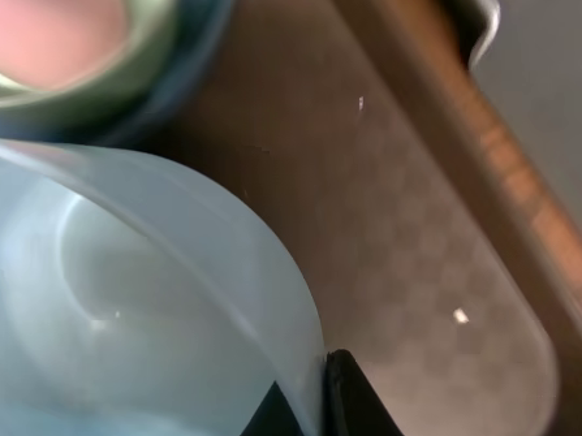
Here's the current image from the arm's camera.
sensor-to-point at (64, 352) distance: 0.14 m
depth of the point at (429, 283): 0.18 m
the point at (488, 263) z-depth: 0.18 m
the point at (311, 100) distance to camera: 0.19 m
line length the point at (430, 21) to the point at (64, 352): 0.21 m
